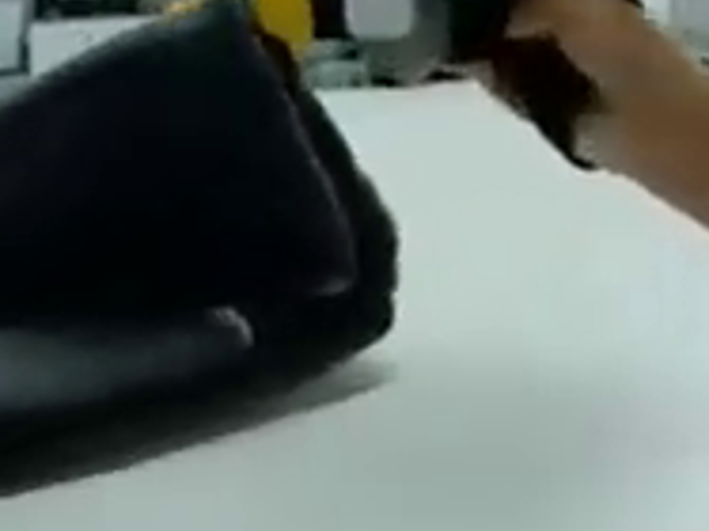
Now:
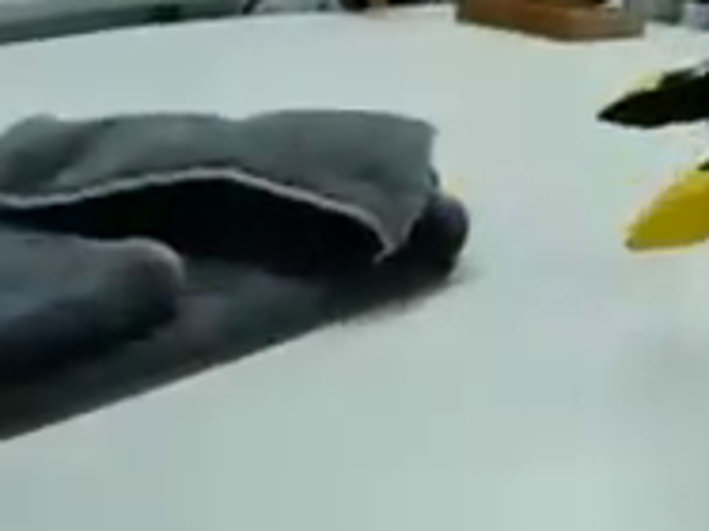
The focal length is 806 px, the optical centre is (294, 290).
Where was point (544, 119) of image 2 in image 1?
[581, 194]
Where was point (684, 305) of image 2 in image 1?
[704, 365]
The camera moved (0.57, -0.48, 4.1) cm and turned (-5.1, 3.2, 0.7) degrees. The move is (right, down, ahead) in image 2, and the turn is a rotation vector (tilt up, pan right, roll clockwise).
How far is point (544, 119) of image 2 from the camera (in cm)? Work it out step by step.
Same point in image 1: (581, 194)
Lens distortion: too large to triangulate
Depth by eye ≈ 73.1 cm
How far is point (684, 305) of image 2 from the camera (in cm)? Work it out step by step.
Same point in image 1: (704, 365)
Lens distortion: too large to triangulate
Depth by eye ≈ 37.7 cm
